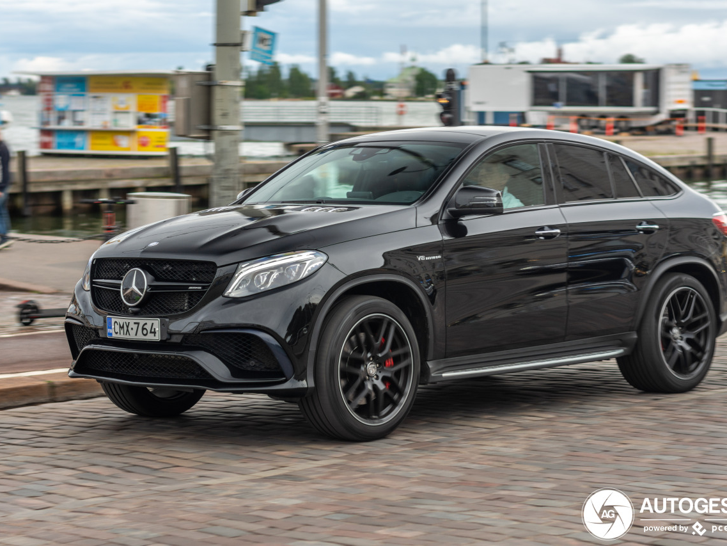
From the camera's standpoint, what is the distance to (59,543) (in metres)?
4.30

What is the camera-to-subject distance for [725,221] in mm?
8120

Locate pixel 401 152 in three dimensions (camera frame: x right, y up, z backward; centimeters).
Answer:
(23, 74, -687)

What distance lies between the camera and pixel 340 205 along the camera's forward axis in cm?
647

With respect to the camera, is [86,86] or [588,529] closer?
[588,529]

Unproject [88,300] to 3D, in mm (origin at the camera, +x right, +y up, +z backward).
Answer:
(-1547, -155, -6254)

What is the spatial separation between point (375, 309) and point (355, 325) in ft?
0.51

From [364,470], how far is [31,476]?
1632 millimetres

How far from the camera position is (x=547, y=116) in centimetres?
6511

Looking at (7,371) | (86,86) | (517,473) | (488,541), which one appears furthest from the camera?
(86,86)

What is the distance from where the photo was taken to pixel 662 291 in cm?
752

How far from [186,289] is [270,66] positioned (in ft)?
34.2

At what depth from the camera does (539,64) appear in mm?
66233

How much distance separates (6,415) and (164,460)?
1.95m

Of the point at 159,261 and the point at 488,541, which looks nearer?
the point at 488,541

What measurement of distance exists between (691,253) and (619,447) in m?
2.25

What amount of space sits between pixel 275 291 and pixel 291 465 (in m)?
0.88

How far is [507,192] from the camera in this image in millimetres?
6876

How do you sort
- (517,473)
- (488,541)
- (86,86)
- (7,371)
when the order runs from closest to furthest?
(488,541)
(517,473)
(7,371)
(86,86)

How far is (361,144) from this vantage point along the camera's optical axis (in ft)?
23.5

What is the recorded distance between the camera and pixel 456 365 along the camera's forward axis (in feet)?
21.1

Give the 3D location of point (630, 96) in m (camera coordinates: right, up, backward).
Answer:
(15.47, 10.24, -64.26)

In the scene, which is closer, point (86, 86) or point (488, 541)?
point (488, 541)
